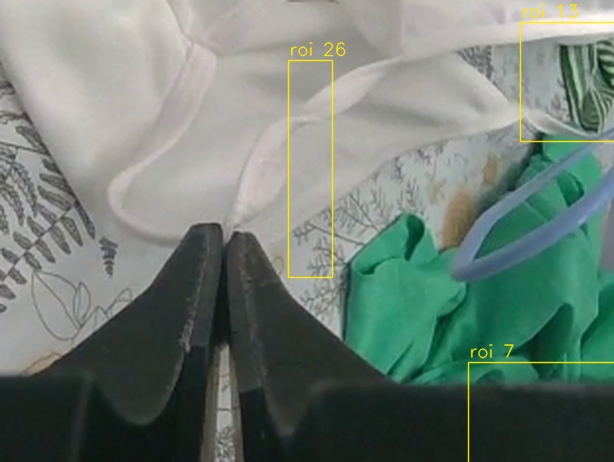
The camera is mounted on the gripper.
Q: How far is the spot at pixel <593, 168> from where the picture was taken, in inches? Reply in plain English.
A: Around 22.7 inches.
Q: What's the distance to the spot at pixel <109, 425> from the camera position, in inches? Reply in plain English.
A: It's 1.5 inches away.
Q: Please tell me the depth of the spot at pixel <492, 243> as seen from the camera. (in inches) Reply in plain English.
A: 17.7 inches or so.
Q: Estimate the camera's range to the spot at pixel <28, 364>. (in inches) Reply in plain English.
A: 8.2 inches, roughly.
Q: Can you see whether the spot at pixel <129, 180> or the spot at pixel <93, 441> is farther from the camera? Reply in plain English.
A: The farther one is the spot at pixel <129, 180>.
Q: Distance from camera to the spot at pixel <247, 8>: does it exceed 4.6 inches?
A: yes
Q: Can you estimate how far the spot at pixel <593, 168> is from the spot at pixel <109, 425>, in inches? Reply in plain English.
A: About 22.9 inches.
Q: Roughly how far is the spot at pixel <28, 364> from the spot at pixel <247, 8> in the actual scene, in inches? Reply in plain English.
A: Close to 4.7 inches.
